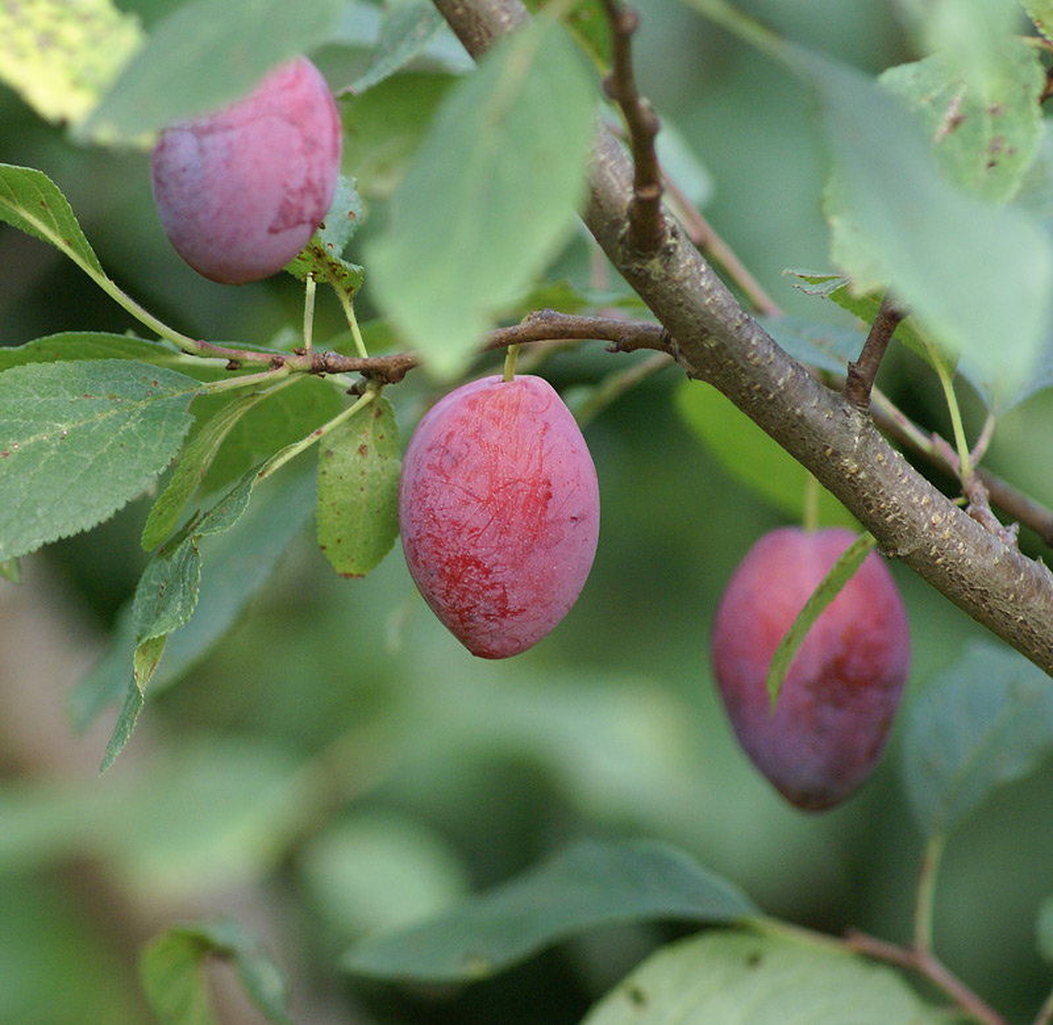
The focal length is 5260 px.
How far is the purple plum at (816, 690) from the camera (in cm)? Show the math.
Opposite edges: (818, 529), (818, 810)
True span ~ 5.2 cm
Span in the image = 810 - 529 = 281 px
Depth = focal length * true span / span in the image = 5260 * 5.2 / 281 = 97.3 cm
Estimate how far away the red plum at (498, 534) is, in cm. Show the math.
Opposite edges: (498, 374), (498, 659)
True span ~ 4.7 cm
Span in the image = 659 - 374 = 285 px
Depth = focal length * true span / span in the image = 5260 * 4.7 / 285 = 86.7 cm
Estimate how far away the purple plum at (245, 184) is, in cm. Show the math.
Opposite edges: (164, 230), (341, 130)
True span ~ 3.2 cm
Span in the image = sqrt((341 - 164)**2 + (230 - 130)**2) = 203 px
Depth = focal length * true span / span in the image = 5260 * 3.2 / 203 = 82.9 cm
